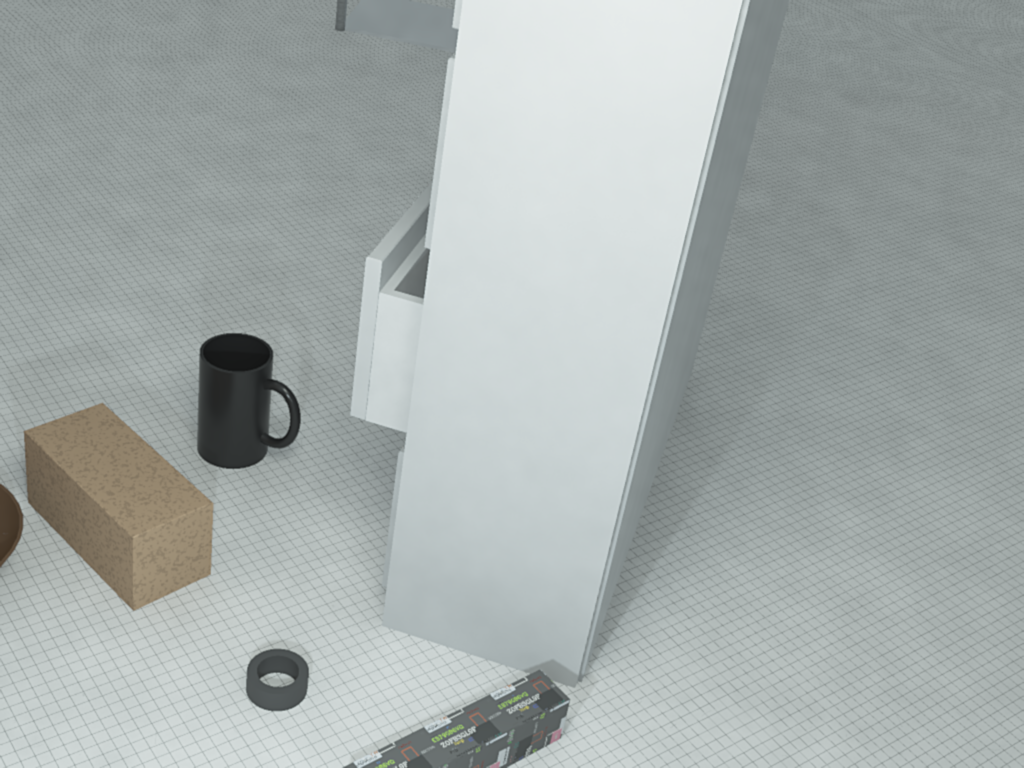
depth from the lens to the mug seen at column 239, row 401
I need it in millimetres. about 1254 mm
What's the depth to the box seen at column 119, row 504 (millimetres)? about 1115 mm
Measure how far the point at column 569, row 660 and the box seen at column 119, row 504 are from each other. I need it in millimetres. about 376 mm
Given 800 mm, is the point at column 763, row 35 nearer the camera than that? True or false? false
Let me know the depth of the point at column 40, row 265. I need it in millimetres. about 1532 mm
